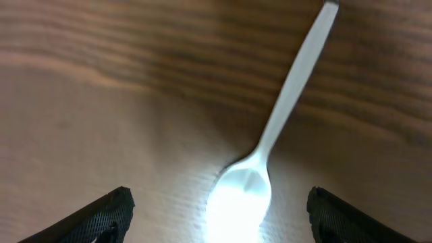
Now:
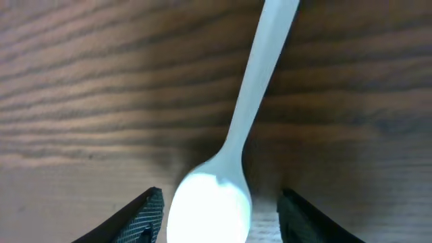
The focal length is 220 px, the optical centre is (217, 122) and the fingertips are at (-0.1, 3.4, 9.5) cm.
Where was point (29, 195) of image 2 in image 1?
[81, 112]
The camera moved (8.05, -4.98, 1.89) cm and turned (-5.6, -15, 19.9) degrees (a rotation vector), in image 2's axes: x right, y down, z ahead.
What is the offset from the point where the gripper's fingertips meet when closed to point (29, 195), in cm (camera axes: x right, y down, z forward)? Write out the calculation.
Same point in image 1: (81, 112)
Lens distortion: small
Without the rotation = (81, 112) rotated by (5.6, 15, -19.9) degrees = (151, 126)
Disparity in x = 151 − 29 = 122 px
Pixels from centre = 151 − 217 = -66 px
Depth = (focal length × move right − pixels from centre × move ahead) ÷ disparity = (220 × 8.05 − (-66) × 1.89) ÷ 122 = (1771 − (-124.74)) ÷ 122 = 1895.74 ÷ 122 = 15.5 cm
Right of the camera ≈ -13.4 cm
Down from the camera ≈ 5.3 cm
Offset = (right, down, depth) − fingertips = (-13.4, 5.3, 15.5) − (-0.1, 3.4, 9.5) = (-13.3, 1.9, 6.0) cm
If I closed now, would that point be between the fingertips? no
